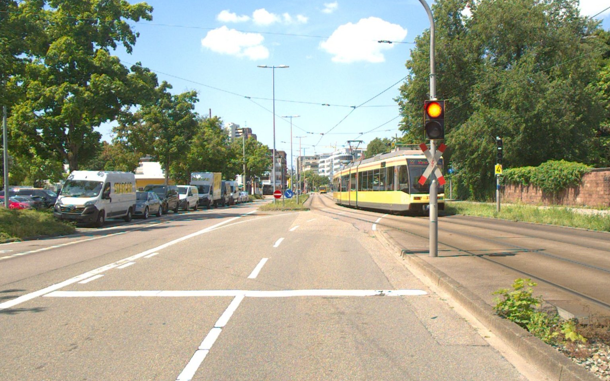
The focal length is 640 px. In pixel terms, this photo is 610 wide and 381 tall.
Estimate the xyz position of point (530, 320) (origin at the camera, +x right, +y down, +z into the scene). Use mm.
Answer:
(2360, 1292, 6626)

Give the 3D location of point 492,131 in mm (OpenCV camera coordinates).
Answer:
(14828, -4439, 50202)

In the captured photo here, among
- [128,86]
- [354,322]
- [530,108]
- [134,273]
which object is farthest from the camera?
[530,108]

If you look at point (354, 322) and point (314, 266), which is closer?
point (354, 322)

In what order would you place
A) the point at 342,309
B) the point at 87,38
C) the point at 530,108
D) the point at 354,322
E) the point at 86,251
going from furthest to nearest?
the point at 530,108, the point at 87,38, the point at 86,251, the point at 342,309, the point at 354,322

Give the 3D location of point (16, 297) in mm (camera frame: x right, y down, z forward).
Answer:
(-4043, 1438, 9245)

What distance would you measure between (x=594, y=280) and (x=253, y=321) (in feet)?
16.7

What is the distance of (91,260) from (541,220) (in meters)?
16.0

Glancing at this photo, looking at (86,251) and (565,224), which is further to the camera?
(565,224)

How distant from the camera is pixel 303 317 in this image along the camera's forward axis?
7603 mm

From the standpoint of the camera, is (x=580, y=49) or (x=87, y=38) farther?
(x=580, y=49)

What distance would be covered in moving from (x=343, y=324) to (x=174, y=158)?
4961cm

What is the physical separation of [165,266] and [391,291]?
17.4ft

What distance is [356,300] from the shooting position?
344 inches

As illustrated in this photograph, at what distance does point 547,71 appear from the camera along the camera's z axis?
54.0 meters

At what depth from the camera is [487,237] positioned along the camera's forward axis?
57.5 feet

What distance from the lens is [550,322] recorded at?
21.2ft

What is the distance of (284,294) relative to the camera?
9301 millimetres

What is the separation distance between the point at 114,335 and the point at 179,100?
50.1 metres

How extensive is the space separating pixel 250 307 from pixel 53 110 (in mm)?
28877

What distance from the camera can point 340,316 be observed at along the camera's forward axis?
764cm

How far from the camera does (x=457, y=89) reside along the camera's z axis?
54754 mm

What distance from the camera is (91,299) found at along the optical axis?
29.6 ft
